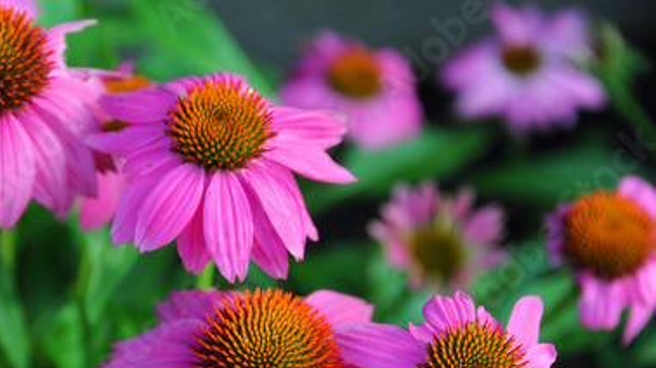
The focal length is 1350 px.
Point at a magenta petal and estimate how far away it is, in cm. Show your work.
Position in the image: (7, 170)
Edge pixels: (6, 228), (7, 115)
Apparent size = sqrt((7 - 6)**2 + (228 - 115)**2) = 113 px
Actual size ~ 2.9 cm
Distance = focal length * actual size / apparent size = 1350 * 2.9 / 113 = 34.6 cm
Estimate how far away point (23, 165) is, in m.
0.35
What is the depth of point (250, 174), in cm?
34.9
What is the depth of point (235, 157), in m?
0.35
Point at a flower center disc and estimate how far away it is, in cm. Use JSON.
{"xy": [268, 361], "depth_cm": 32.9}
